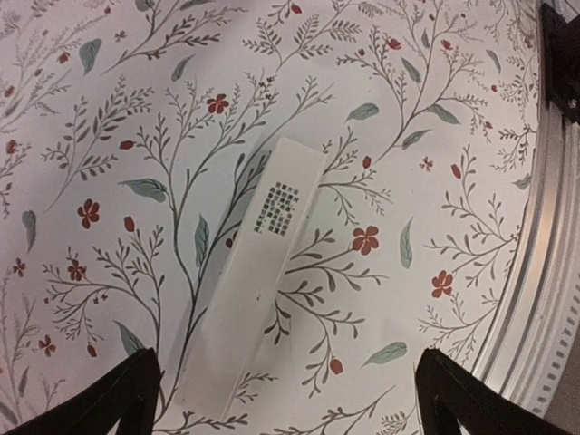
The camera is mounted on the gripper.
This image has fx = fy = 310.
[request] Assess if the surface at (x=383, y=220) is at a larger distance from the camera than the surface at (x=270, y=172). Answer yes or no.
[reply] Yes.
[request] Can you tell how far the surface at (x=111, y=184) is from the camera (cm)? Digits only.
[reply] 16.6
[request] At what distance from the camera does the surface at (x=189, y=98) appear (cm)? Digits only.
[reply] 18.0
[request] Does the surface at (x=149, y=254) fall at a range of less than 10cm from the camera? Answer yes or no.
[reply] No.
